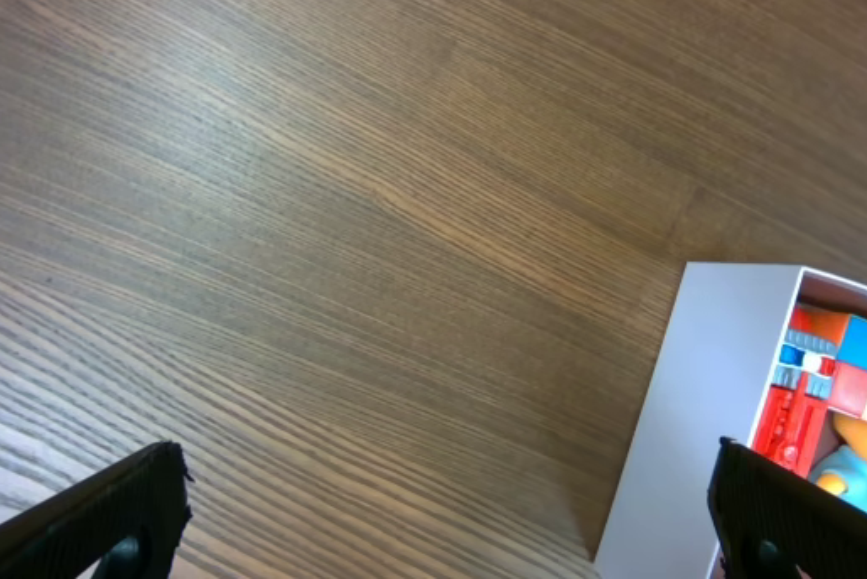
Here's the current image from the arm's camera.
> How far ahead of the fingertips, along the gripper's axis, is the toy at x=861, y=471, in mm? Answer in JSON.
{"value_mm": 160}
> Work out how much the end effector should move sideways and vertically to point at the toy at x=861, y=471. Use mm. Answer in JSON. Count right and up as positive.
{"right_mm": 236, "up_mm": -165}
